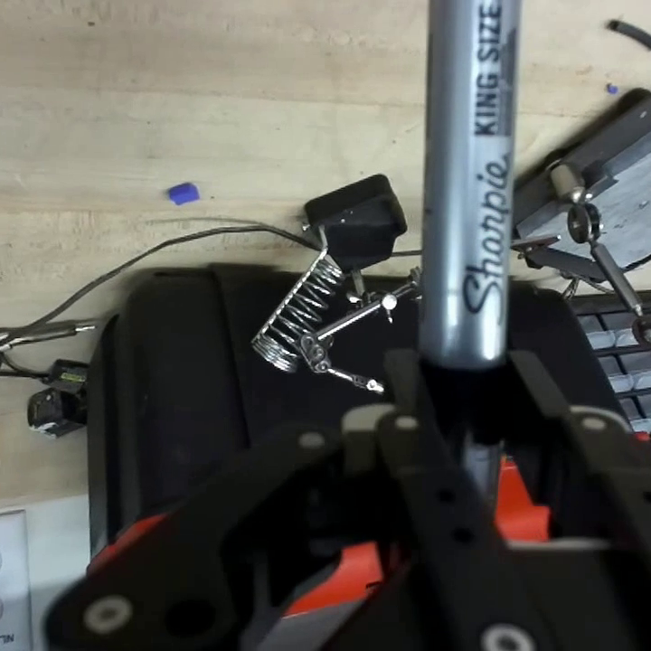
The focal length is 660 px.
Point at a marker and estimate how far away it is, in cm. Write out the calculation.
Location: (467, 181)
Edges: (424, 183), (513, 186)
Apparent size = √((513 - 424)² + (186 - 183)²) = 89 px
True size ≈ 2.0 cm
Distance = focal length · true size / apparent size = 660 · 2.0 / 89 = 14.8 cm
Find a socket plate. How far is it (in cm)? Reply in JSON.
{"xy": [7, 588], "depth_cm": 58.6}
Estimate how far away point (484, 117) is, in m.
0.148
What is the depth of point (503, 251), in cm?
15.5
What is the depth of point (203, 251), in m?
0.439
